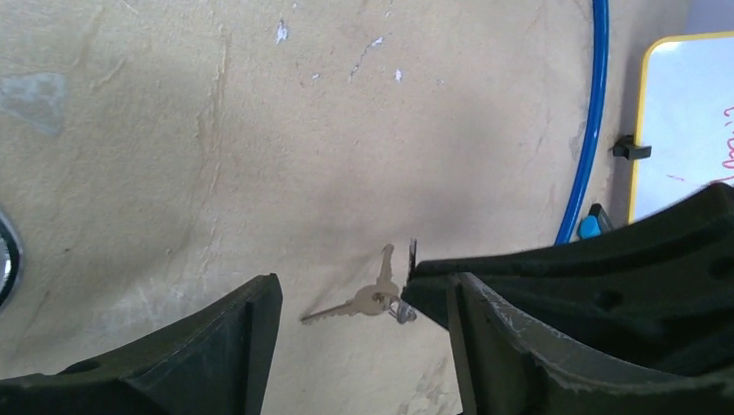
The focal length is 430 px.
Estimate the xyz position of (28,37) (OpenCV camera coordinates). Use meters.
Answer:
(-0.091, -0.046, 0.119)

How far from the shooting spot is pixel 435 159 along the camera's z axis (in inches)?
10.14

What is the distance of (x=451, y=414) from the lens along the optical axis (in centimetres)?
34.0

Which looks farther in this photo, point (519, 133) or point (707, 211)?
point (519, 133)

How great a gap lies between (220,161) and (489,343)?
0.382 feet

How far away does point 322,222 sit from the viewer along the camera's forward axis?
0.672ft

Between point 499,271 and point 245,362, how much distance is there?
10.2 cm

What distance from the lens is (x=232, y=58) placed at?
15.9 centimetres

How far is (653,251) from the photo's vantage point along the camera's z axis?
5.49 inches

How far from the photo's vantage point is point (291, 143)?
18.4cm

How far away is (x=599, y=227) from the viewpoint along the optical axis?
18.99 inches

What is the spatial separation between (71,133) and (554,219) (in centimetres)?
39.4

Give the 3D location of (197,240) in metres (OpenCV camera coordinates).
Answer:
(-0.064, 0.013, 0.164)

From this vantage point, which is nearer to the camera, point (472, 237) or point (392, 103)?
point (392, 103)

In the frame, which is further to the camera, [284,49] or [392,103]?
[392,103]

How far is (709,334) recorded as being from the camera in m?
0.117

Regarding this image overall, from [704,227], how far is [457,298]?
8.1 cm

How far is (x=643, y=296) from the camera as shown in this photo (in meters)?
0.128

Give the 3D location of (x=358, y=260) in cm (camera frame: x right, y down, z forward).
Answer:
(-0.4, 2.8, 22.7)

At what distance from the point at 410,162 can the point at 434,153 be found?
0.89 inches

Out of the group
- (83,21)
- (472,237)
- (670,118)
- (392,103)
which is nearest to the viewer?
(83,21)

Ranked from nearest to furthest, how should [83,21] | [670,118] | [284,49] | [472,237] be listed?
[83,21], [284,49], [472,237], [670,118]

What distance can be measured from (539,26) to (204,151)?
10.74 inches
